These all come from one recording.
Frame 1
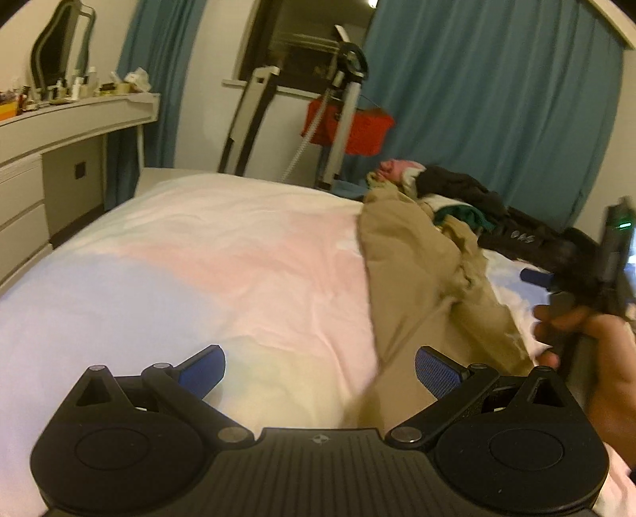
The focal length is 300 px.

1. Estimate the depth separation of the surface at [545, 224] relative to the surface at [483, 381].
145.4 centimetres.
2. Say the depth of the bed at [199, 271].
30.1 centimetres.
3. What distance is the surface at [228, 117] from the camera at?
143.4 centimetres.
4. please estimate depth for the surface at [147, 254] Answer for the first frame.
29.4 centimetres.
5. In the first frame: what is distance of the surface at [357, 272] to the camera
39.5 centimetres.
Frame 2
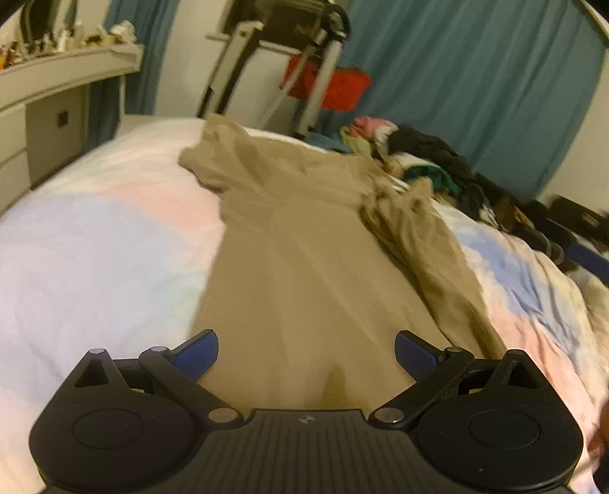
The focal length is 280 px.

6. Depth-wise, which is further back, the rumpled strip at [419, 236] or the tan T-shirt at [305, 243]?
The rumpled strip.
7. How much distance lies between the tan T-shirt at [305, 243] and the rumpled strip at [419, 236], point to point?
17.0 centimetres.
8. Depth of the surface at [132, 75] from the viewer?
111.5 centimetres.
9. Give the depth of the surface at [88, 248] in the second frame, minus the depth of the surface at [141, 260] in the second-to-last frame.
-8.5 centimetres.
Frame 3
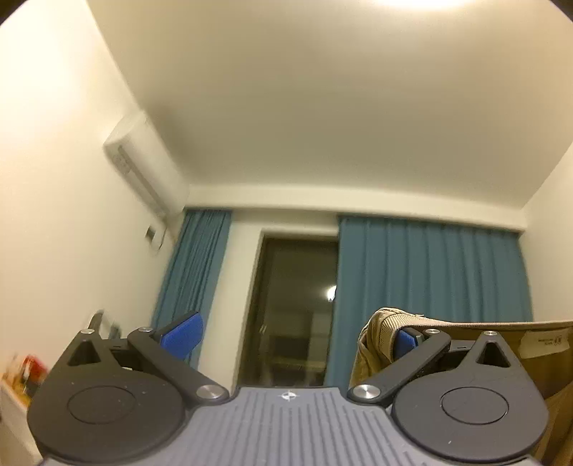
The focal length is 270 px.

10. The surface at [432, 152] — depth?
154.2 centimetres.
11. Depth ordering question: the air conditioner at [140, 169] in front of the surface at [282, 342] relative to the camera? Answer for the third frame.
Yep.
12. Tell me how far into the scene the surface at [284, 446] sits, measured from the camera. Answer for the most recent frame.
4.3 centimetres.
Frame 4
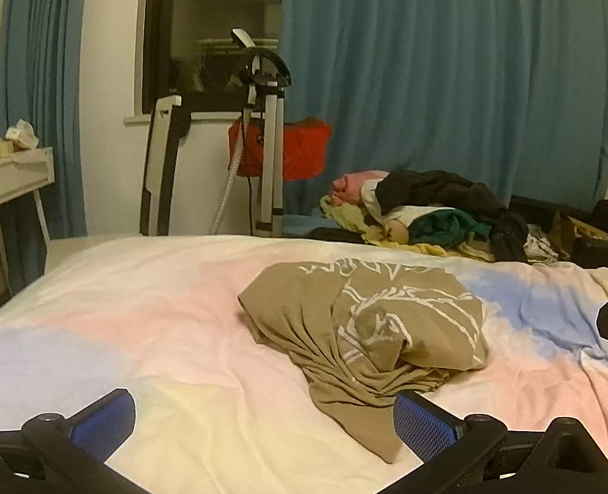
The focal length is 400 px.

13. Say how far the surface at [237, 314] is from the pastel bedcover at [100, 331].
17.3 centimetres.
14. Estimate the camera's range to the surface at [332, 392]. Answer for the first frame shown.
23.0 centimetres.
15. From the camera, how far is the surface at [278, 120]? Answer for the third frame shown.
153.6 centimetres.
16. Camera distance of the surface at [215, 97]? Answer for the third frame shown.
138.8 centimetres.
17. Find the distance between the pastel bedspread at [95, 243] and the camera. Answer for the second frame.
20.6 centimetres.
